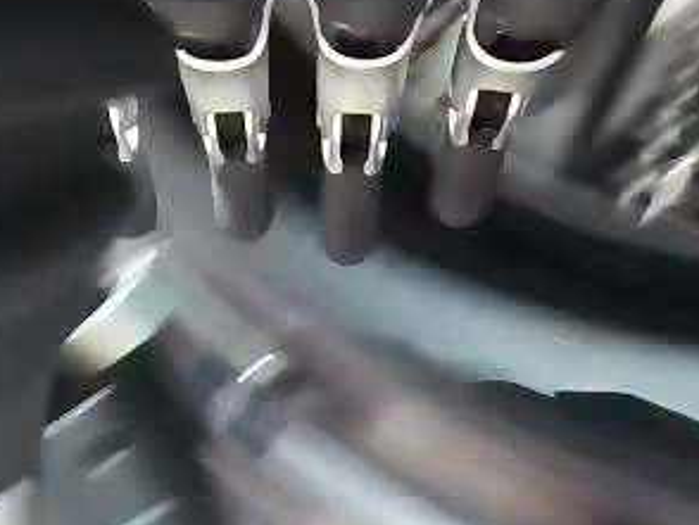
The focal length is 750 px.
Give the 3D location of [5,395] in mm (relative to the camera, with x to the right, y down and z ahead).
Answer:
(-32, 12, 66)

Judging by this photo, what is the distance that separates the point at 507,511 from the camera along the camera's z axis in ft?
0.537

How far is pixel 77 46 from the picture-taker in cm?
5.5

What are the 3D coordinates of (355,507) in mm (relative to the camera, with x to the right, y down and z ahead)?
(2, 57, 170)

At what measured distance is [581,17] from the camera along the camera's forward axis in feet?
0.308

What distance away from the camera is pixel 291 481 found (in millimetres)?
179

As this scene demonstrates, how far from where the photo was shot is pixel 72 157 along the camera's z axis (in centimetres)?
6.1

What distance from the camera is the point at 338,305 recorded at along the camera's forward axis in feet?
0.607

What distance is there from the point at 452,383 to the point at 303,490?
1.75 inches

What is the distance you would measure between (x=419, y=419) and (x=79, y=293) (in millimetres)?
113

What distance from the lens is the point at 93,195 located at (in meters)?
0.063

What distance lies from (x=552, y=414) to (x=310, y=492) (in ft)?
0.190

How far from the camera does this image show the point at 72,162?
6.1 cm

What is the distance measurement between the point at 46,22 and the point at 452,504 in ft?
0.459

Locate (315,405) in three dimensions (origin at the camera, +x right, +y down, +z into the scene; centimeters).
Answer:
(-0.8, 3.4, 18.1)

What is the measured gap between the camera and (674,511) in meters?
0.159
